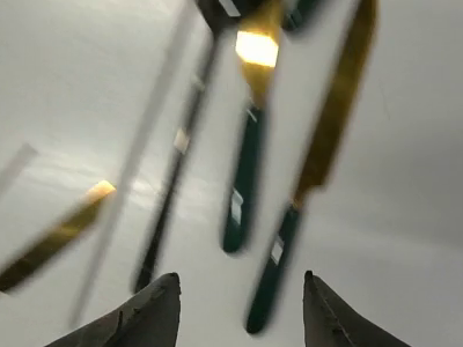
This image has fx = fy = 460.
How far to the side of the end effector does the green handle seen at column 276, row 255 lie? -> Right 1.6 centimeters.
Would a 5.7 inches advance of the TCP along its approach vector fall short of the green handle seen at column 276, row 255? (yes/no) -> No.
